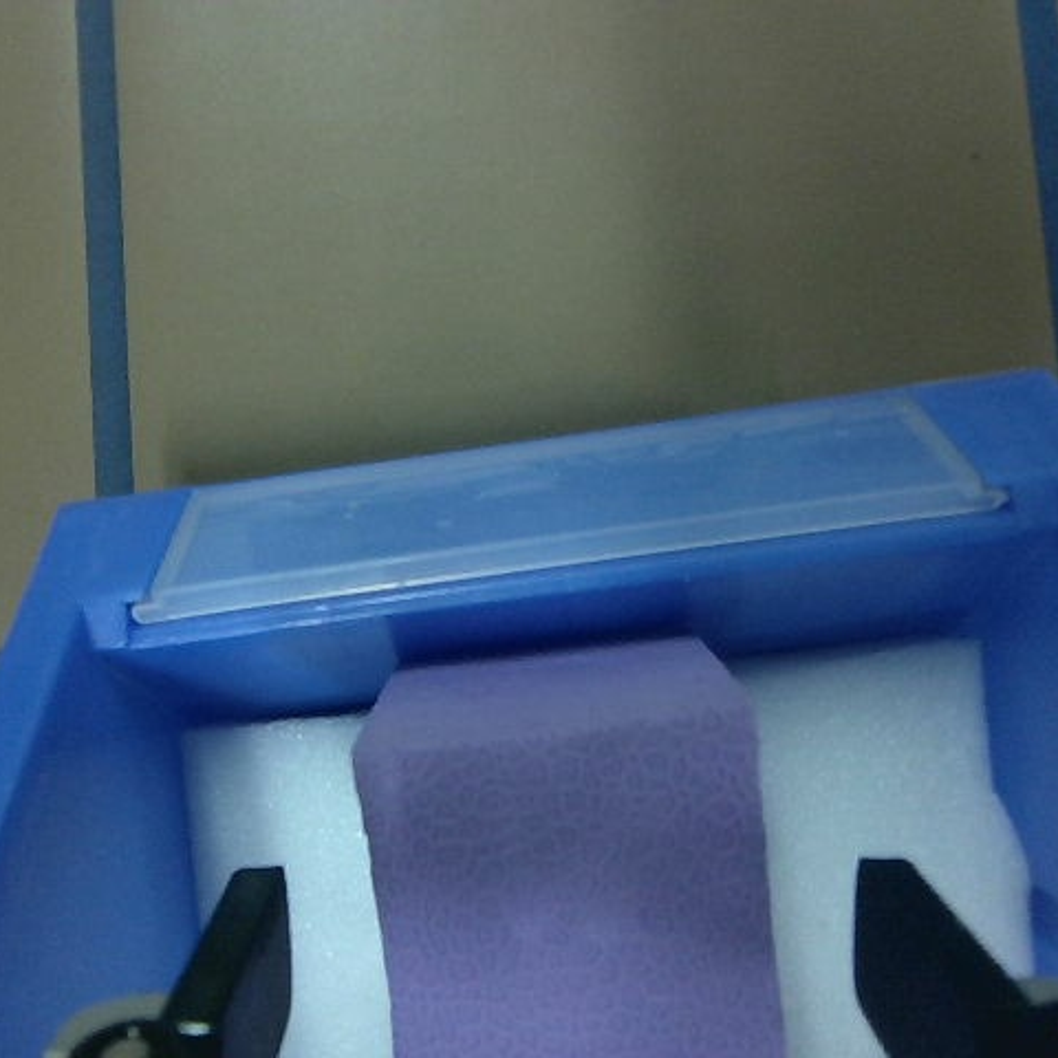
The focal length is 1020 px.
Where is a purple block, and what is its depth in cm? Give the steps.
Location: (565, 827)
Edge pixels: (376, 879), (764, 844)
Size in pixels = √((764 − 376)² + (879 − 844)²) = 390 px
Physical size ≈ 6.2 cm
Distance = focal length × physical size ÷ size in pixels = 1020 × 6.2 ÷ 390 = 16.2 cm
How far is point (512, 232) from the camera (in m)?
0.261
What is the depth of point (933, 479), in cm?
18.5
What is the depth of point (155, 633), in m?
0.188
